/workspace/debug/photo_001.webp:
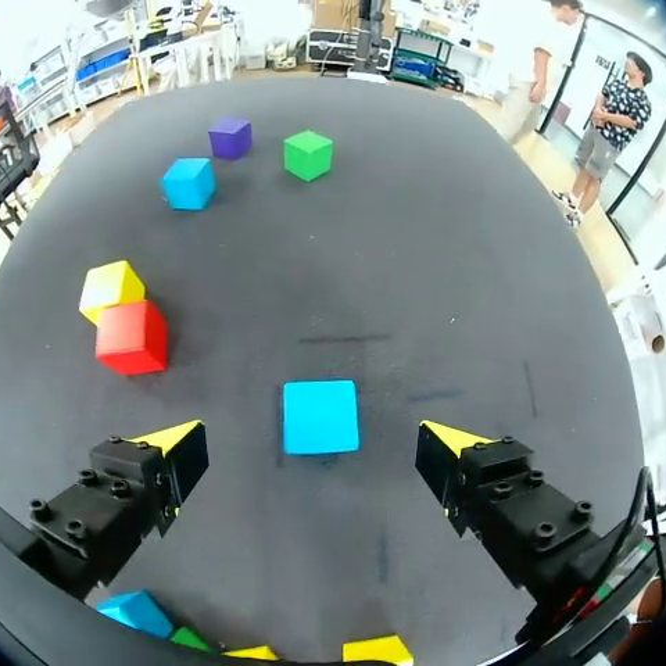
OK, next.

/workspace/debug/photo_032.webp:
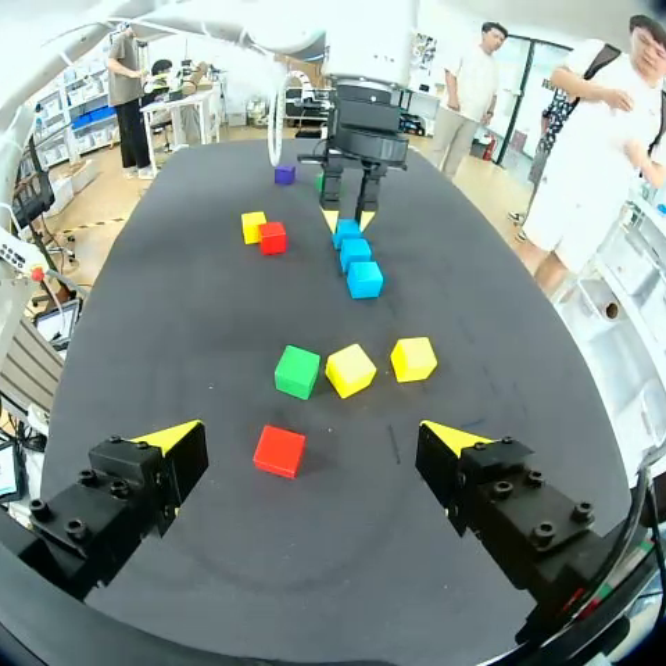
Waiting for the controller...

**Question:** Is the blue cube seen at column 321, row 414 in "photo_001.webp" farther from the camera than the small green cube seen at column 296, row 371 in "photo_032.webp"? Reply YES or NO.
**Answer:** NO

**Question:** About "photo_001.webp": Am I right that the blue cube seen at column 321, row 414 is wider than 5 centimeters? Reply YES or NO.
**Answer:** NO

